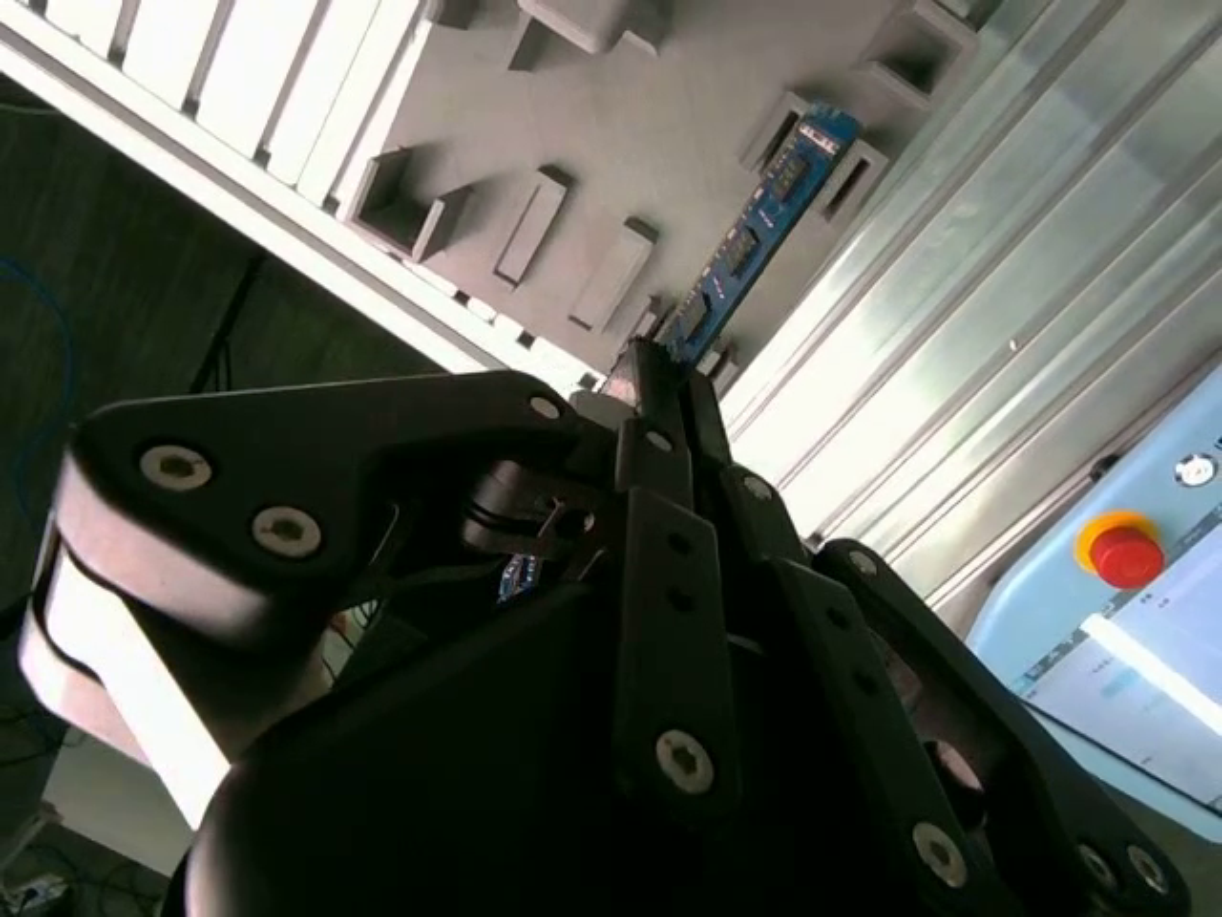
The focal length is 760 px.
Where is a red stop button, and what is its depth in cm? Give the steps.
Pixel: (1127, 558)
Endpoints: (1113, 529), (1142, 585)
Size in pixels = √((1142 - 1113)² + (585 - 529)²) = 63 px
Physical size ≈ 2.9 cm
Depth = focal length · physical size / size in pixels = 760 · 2.9 / 63 = 35.0 cm
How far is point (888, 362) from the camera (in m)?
0.38
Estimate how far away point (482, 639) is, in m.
0.08
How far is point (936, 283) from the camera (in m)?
0.36
